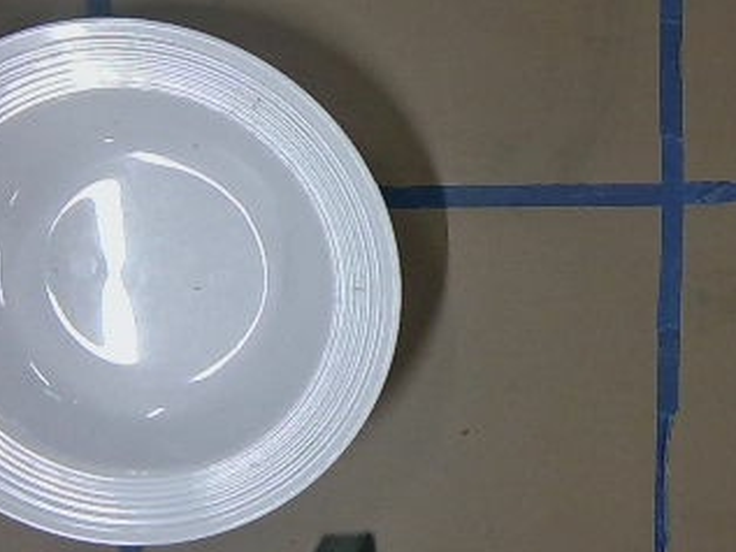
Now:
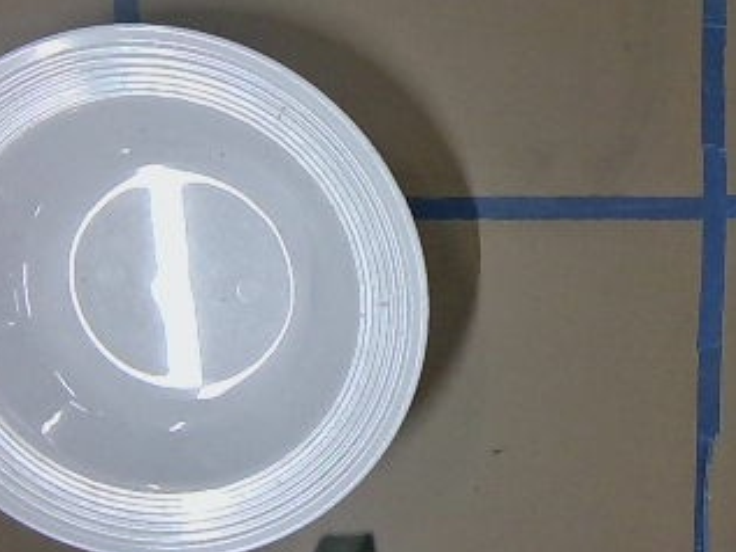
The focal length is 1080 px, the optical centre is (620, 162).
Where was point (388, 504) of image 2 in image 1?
[359, 486]
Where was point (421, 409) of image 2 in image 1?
[392, 391]
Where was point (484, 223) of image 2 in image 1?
[452, 211]
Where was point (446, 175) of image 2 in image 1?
[416, 164]
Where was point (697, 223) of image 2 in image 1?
[656, 209]
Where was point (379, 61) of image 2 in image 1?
[350, 55]
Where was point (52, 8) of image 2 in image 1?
[25, 3]
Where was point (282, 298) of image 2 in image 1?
[254, 285]
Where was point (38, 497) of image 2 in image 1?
[11, 484]
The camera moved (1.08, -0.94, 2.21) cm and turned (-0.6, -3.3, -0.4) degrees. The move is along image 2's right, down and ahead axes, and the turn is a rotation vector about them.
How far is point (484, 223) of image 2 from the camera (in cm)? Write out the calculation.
Match in image 1: (452, 211)
Lens distortion: small
Corrected for the turn = (452, 211) rotated by (0.6, 3.3, 0.4) degrees = (515, 198)
Shift in x = 515 - 484 = 31 px
Pixels from centre = 515 - 620 = -105 px
Depth = (focal length * move right - pixels from centre * move ahead) / shift = (1080 * 1.08 - (-105) * 2.21) / 31 = (1166.4 - (-232.05)) / 31 = 1398.45 / 31 = 45.1 cm
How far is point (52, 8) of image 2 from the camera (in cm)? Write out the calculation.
Match in image 1: (25, 3)
Lens distortion: small
Corrected for the turn = (25, 3) rotated by (0.6, 3.3, 0.4) degrees = (104, -8)
Shift in x = 104 - 52 = 52 px
Pixels from centre = 104 - 620 = -516 px
Depth = (focal length * move right - pixels from centre * move ahead) / shift = (1080 * 1.08 - (-516) * 2.21) / 52 = (1166.4 - (-1140.36)) / 52 = 2306.76 / 52 = 44.4 cm
